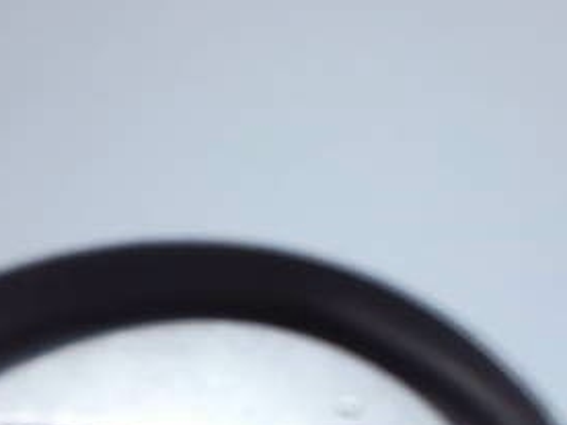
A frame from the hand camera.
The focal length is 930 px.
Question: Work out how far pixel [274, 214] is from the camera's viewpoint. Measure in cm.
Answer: roughly 29.7 cm

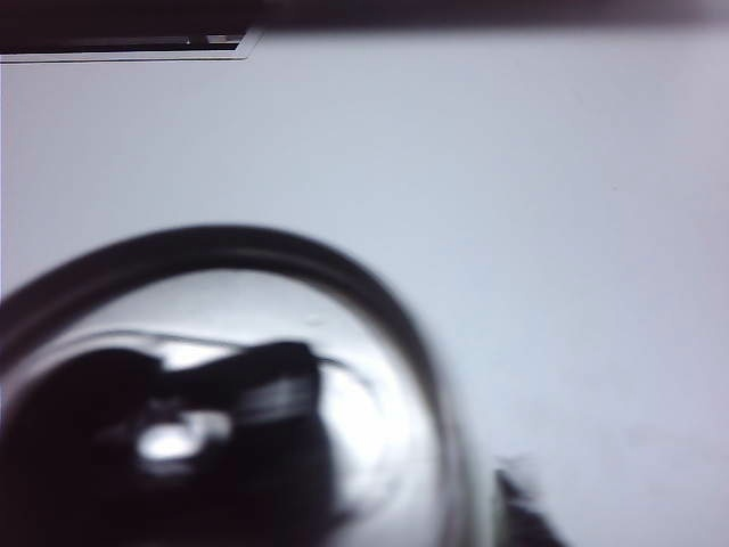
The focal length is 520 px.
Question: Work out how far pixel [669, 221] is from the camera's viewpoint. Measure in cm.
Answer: roughly 25.8 cm

